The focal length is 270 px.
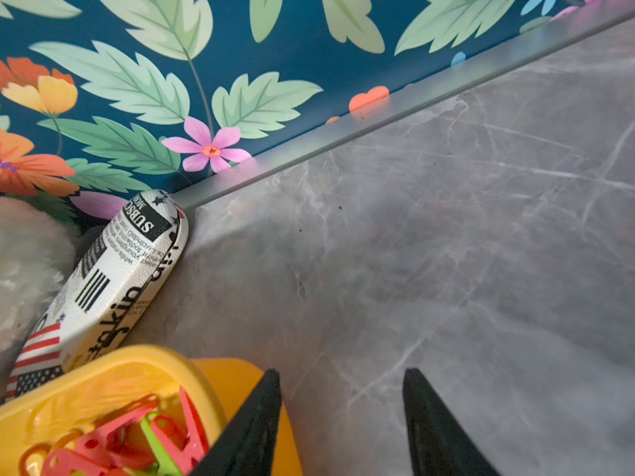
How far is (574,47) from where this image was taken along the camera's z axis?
0.152m

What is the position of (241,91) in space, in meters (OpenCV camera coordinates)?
(-0.051, -0.092, 0.180)

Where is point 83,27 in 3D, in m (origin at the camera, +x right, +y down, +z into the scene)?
(-0.117, -0.099, 0.139)

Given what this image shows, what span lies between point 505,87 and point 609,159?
0.069 meters

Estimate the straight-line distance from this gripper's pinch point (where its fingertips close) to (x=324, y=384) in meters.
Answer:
0.059

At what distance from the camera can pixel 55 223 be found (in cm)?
22.8

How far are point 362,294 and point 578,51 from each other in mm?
190

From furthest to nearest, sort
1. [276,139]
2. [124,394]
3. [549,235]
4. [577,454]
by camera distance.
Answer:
[276,139]
[124,394]
[549,235]
[577,454]

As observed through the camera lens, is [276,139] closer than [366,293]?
No

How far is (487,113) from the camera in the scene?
0.159 metres

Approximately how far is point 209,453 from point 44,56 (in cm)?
19.9

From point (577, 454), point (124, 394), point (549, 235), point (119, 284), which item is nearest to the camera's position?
point (577, 454)

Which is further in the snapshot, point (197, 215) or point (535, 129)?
point (197, 215)

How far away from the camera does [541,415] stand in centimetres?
11.1

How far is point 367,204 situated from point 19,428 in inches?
8.42

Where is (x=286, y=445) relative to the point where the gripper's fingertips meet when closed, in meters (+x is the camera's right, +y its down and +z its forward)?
(-0.022, 0.048, 0.040)

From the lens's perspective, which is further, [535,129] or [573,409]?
[535,129]

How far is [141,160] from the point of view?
217mm

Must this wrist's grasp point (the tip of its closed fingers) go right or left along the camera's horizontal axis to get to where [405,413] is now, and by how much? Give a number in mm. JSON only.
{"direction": "right", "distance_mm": 17}

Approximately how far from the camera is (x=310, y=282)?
0.168 meters

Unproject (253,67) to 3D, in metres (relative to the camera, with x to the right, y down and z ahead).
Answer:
(-0.040, -0.101, 0.169)

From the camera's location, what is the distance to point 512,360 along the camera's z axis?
120 mm

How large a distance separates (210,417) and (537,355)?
0.138 m

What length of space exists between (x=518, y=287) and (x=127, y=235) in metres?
0.237

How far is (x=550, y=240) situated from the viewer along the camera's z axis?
0.417ft

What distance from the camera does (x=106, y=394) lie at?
5.63 inches

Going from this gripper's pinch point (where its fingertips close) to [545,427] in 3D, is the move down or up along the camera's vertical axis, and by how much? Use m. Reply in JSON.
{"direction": "down", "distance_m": 0.028}
